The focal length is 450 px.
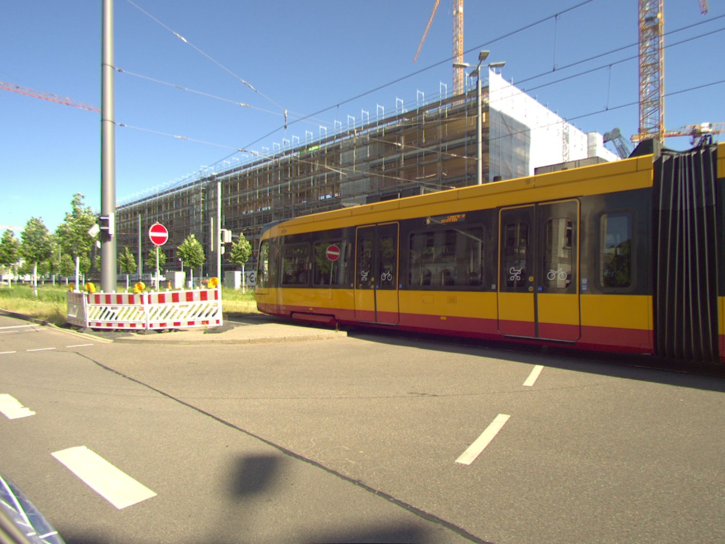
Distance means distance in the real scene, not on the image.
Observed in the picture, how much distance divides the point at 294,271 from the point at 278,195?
206ft

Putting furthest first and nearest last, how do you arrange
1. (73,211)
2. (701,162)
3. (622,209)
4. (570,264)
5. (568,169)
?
(73,211), (570,264), (568,169), (622,209), (701,162)

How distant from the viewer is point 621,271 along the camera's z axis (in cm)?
724

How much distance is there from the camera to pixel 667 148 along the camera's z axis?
712 centimetres

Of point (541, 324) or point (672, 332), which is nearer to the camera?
point (672, 332)

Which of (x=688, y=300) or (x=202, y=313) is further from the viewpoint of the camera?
(x=202, y=313)

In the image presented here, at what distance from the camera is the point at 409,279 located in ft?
35.1

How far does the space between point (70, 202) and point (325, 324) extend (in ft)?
58.9

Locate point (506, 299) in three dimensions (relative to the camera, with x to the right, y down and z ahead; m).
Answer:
(2.70, 0.50, 8.42)

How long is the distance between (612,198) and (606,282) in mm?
1315

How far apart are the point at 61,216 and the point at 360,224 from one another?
18.9m

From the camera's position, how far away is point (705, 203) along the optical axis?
6.26m

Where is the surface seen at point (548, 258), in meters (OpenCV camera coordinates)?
(3.30, -0.23, 7.98)

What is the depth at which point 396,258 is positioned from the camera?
11.8 metres

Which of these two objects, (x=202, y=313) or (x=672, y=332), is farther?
(x=202, y=313)

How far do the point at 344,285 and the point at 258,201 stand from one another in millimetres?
64071

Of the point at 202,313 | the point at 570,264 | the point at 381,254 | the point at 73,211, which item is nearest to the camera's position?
the point at 570,264

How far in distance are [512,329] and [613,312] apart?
1.73 m

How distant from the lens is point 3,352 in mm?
9614

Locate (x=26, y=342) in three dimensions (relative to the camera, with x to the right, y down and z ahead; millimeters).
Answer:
(-8132, 1674, 11106)

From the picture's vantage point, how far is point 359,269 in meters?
12.6

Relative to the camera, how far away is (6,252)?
37454 mm

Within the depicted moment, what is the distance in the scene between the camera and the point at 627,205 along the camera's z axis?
710 centimetres
